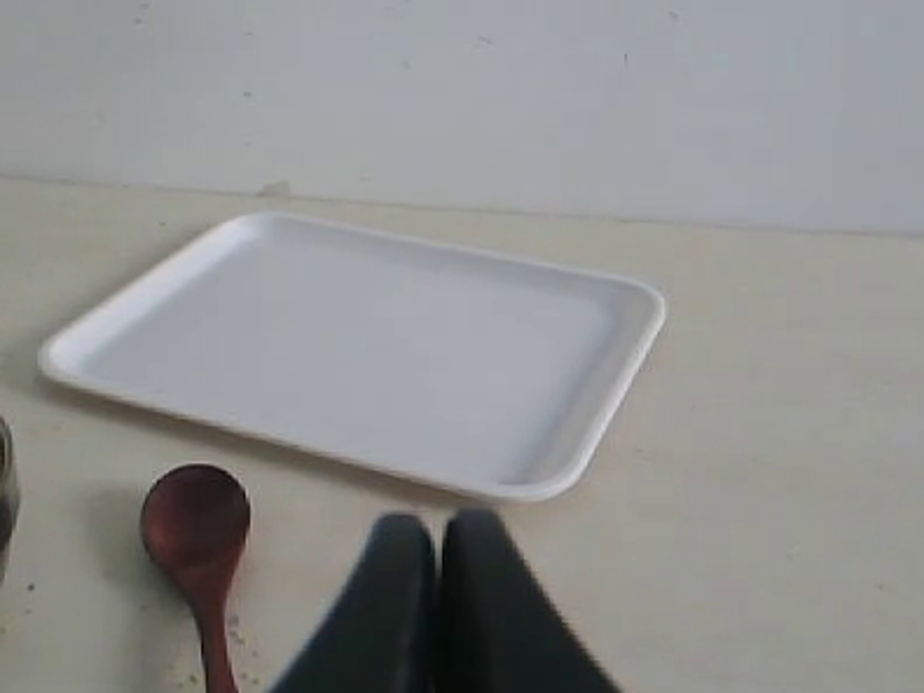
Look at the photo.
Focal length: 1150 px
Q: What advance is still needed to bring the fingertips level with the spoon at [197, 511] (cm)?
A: about 27.3 centimetres
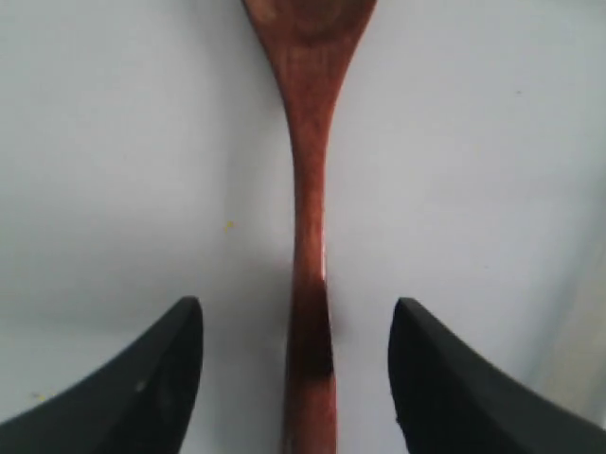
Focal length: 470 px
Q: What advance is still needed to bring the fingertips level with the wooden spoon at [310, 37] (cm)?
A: about 2.0 centimetres
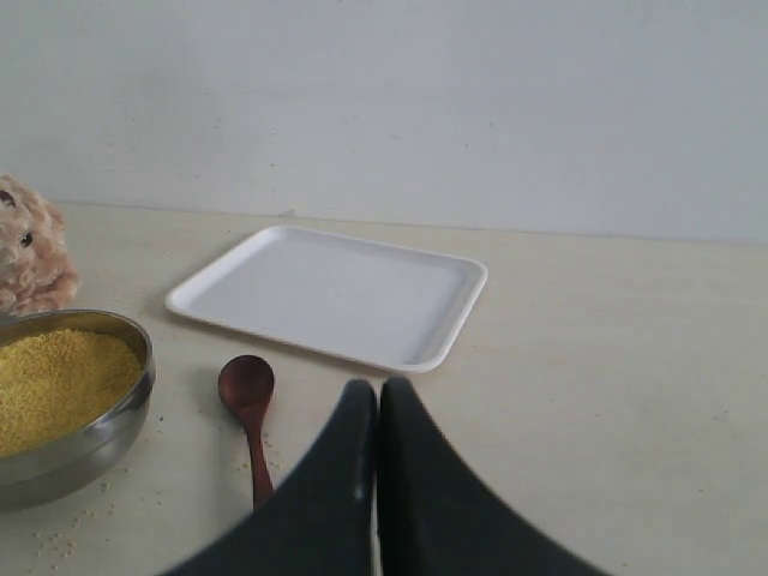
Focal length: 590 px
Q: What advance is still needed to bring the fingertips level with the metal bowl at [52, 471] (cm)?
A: about 15.5 centimetres
